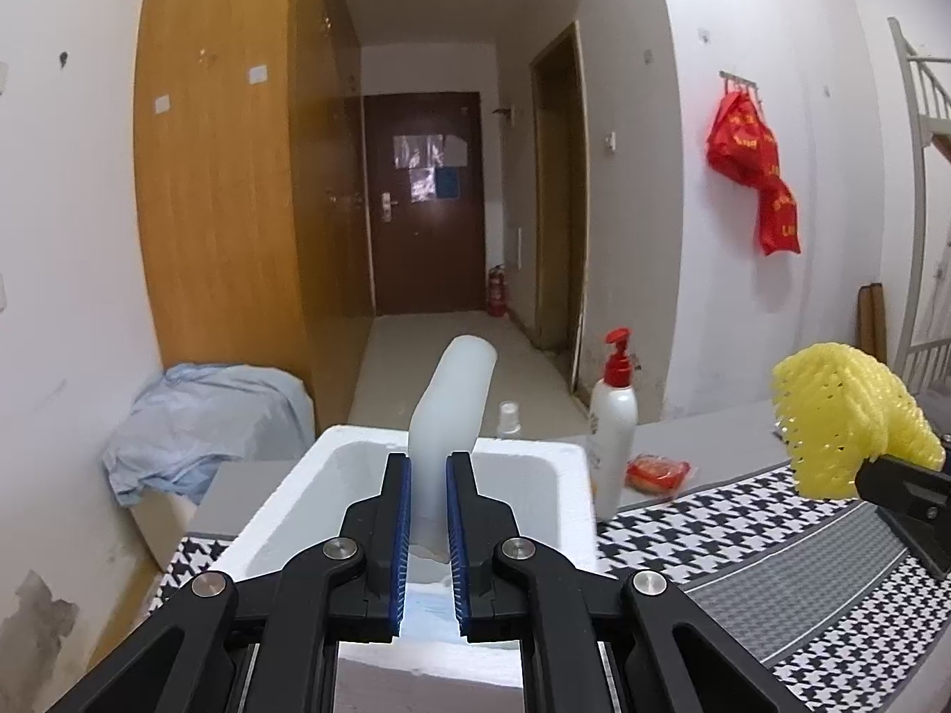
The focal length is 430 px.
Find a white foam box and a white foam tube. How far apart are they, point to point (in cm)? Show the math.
White foam box: pixel (441, 700), depth ~ 12.8 cm
White foam tube: pixel (448, 415), depth ~ 14.4 cm
Difference across the image ~ 11.6 cm
Depth difference = 14.4 - 12.8 = 1.6 cm
Total distance = sqrt(difference across the image**2 + depth difference**2) = sqrt(11.6**2 + 1.6**2) = 11.7 cm
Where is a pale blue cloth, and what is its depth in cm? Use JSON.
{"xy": [197, 418], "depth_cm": 111.6}
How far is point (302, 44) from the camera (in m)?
1.212
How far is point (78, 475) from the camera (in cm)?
84.7
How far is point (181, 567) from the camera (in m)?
0.348
